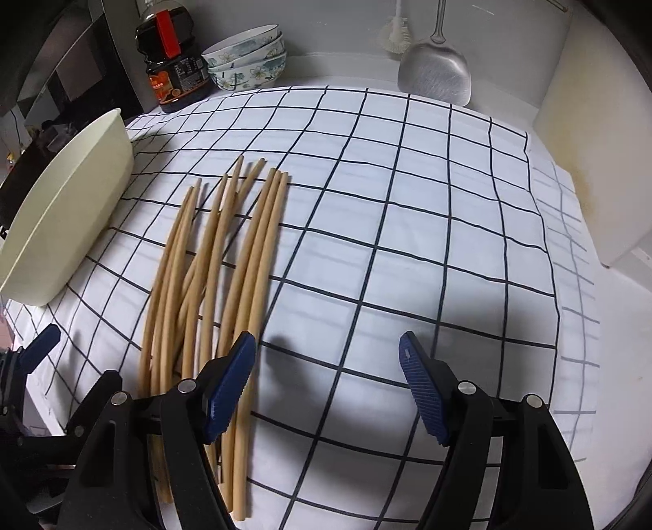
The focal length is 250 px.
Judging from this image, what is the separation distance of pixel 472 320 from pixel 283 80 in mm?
407

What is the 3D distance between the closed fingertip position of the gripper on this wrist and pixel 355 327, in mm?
18

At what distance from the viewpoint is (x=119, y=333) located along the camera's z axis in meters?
0.135

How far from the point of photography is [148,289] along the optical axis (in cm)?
15.0

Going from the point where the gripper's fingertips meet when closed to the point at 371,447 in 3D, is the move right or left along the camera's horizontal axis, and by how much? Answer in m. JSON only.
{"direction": "right", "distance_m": 0.021}

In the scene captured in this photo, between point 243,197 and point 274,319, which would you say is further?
point 243,197

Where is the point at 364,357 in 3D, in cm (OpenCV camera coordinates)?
(1.9, 4.1, 12.6)

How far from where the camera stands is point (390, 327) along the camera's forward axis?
132mm

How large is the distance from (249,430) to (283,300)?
76 millimetres

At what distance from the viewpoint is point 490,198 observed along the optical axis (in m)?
0.169

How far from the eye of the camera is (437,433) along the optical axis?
65mm

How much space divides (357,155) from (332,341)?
15.4 centimetres

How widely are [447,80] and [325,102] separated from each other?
5.81 inches

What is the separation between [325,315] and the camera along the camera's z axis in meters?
0.137

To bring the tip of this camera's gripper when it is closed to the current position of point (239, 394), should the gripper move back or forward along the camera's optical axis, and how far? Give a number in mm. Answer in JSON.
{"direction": "back", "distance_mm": 40}

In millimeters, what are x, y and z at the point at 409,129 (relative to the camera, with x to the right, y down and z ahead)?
(80, -147, 206)

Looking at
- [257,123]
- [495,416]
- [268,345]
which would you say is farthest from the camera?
[257,123]

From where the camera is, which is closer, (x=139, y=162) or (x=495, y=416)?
(x=495, y=416)

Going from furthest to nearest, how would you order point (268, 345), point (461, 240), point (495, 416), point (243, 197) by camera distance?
point (243, 197)
point (461, 240)
point (268, 345)
point (495, 416)

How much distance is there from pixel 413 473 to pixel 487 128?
0.998ft

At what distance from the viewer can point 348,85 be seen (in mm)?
284

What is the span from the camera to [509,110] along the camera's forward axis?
24.9 cm

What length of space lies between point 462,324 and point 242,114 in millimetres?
303

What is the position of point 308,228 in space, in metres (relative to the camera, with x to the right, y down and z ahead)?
(-0.013, -0.033, 0.163)

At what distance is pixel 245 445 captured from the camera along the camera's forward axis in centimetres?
10.3

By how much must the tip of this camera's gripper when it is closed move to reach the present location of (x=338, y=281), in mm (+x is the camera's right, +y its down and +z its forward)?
(5, -35, 17)

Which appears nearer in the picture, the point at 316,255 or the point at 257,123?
the point at 316,255
